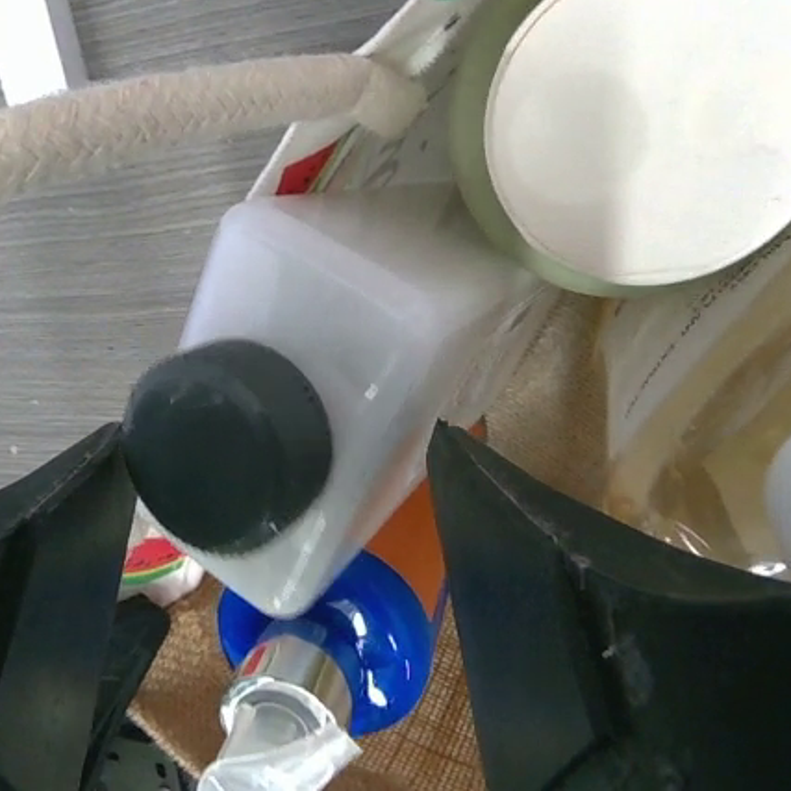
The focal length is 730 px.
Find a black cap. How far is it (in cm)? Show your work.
Position in the image: (226, 438)
Edge pixels: (182, 353), (274, 536)
Size in the image = sqrt((274 - 182)**2 + (536 - 353)**2) = 205 px
Actual size ~ 3.4 cm
Distance = focal length * actual size / size in the image = 730 * 3.4 / 205 = 12.1 cm
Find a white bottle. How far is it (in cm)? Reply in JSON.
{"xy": [354, 319], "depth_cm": 11.8}
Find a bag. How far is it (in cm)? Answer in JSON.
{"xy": [545, 421], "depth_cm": 27.8}
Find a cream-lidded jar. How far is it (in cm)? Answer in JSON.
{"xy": [656, 95], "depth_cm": 10.1}
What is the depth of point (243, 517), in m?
0.118
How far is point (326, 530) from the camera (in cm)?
12.9
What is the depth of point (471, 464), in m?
0.120
